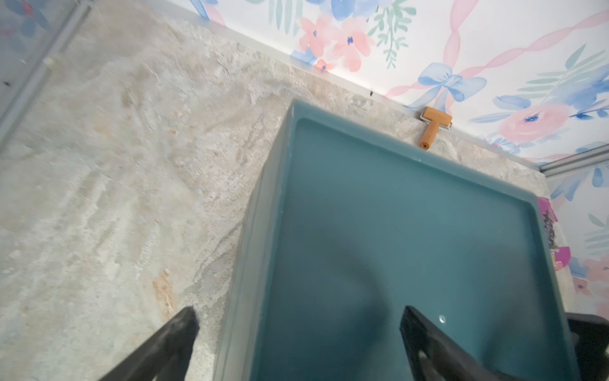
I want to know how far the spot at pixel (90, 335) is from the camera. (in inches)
It's roughly 8.7 inches from the lens.
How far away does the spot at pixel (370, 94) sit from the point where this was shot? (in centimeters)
Looks like 47.1 centimeters.
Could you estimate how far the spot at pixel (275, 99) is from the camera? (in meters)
About 0.373 meters from the camera.
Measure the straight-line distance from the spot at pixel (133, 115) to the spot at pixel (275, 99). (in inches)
roughly 8.2 inches
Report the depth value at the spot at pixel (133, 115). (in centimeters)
That's 28.8 centimeters.
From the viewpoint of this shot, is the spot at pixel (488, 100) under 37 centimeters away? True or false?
false
